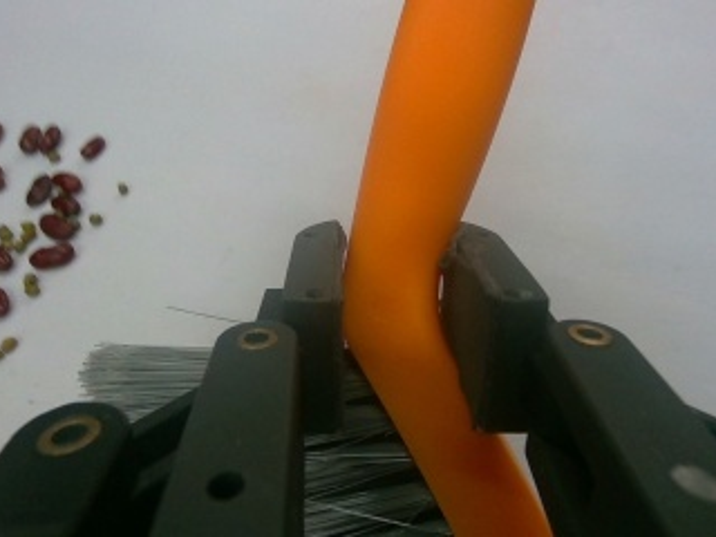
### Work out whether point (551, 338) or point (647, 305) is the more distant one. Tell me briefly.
Farther: point (647, 305)

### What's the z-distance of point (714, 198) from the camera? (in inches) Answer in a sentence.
The camera is 7.4 inches from point (714, 198).

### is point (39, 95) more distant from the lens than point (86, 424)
Yes.

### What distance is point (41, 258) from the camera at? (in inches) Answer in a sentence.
It's 7.4 inches away.

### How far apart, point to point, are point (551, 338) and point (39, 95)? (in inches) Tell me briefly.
Just about 11.3 inches.

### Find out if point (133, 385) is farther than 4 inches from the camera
Yes.

